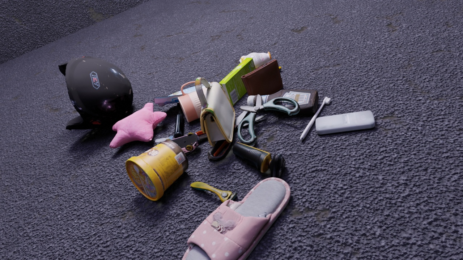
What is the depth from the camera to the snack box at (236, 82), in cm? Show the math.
Opposite edges: (251, 58), (232, 104)
Actual span across the view ≈ 16.1 cm
Apparent span = √((251 - 232)² + (104 - 58)²) = 50 px
Focal length ≈ 330 px
Depth = focal length × actual span / apparent span = 330 × 16.1 / 50 = 106.3 cm
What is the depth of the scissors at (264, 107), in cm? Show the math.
Opposite edges: (238, 138), (296, 101)
Actual span across the view ≈ 18.1 cm
Apparent span = √((296 - 238)² + (138 - 101)²) = 69 px
Depth = focal length × actual span / apparent span = 330 × 18.1 / 69 = 86.6 cm
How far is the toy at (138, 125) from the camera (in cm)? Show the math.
Opposite edges: (109, 146), (164, 112)
Actual span across the view ≈ 20.1 cm
Apparent span = √((164 - 109)² + (146 - 112)²) = 65 px
Depth = focal length × actual span / apparent span = 330 × 20.1 / 65 = 102.0 cm
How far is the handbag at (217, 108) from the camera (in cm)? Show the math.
Opposite edges: (202, 77), (212, 146)
Actual span across the view ≈ 18.1 cm
Apparent span = √((212 - 202)² + (146 - 77)²) = 70 px
Depth = focal length × actual span / apparent span = 330 × 18.1 / 70 = 85.3 cm
